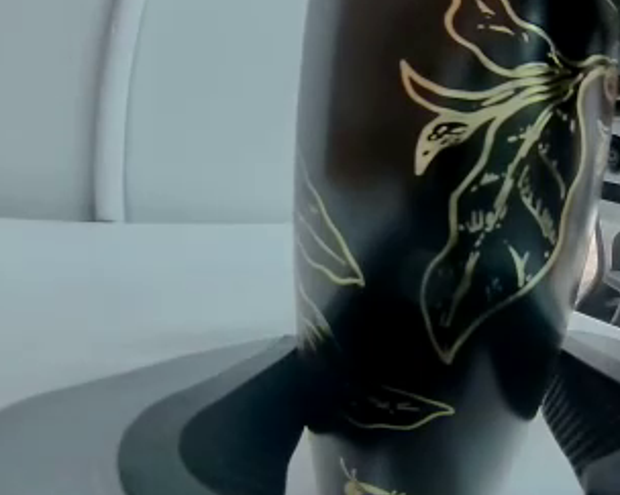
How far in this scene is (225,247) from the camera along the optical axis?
1.290 feet

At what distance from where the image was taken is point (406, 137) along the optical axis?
5.5 cm

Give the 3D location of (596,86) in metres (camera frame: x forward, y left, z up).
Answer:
(0.041, -0.061, 0.034)

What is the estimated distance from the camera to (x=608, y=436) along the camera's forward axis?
0.054 metres

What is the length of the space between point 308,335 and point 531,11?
0.099m

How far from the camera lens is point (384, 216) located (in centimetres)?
6.3

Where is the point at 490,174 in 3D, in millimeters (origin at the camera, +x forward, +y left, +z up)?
(51, -34, 14)

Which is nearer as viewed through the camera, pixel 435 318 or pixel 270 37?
pixel 435 318

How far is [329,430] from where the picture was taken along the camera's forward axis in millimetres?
102

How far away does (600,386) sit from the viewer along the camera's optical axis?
59mm

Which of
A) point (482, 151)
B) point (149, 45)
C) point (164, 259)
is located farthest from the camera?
point (149, 45)

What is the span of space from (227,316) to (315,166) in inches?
7.51

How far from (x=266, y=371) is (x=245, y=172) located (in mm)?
449

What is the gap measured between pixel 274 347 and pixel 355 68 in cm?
9.0

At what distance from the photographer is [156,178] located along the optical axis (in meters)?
0.475

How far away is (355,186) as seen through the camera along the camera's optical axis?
0.213 feet

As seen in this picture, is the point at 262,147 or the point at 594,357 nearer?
the point at 594,357

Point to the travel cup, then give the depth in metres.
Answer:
[445, 145], 0.052 metres
